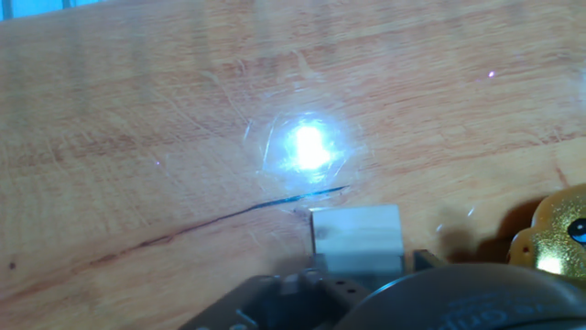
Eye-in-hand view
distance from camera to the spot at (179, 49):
299 mm.
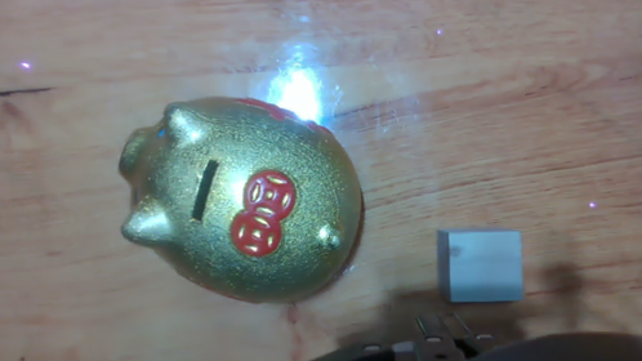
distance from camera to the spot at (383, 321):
454 mm.
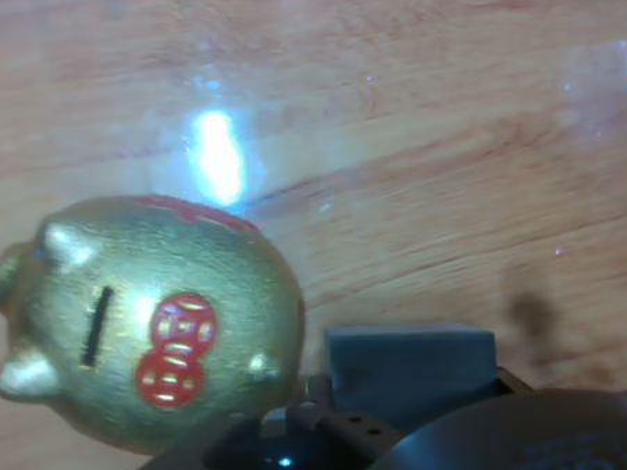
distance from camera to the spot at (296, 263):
402 mm.
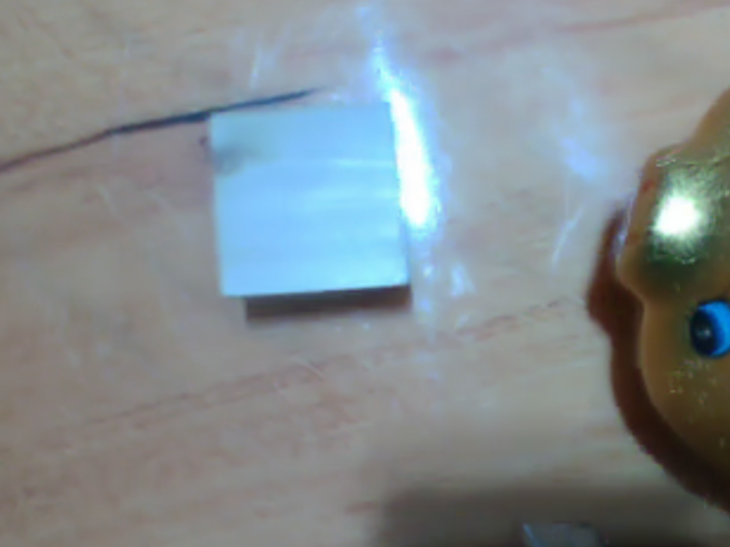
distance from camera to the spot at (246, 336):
331 mm.
